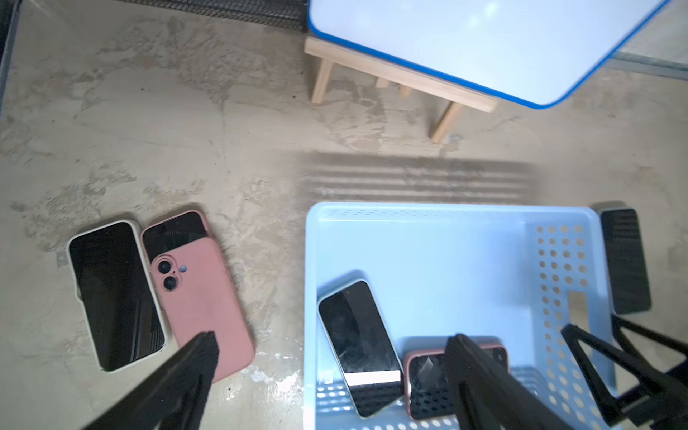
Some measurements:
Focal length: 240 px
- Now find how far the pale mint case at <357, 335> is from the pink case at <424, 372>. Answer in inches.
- I get 3.9 in.
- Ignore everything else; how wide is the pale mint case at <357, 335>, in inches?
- Roughly 2.7 in.
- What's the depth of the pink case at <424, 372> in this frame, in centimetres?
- It's about 30.2 cm away.
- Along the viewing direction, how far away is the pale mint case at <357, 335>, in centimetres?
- I'd estimate 29.6 cm.
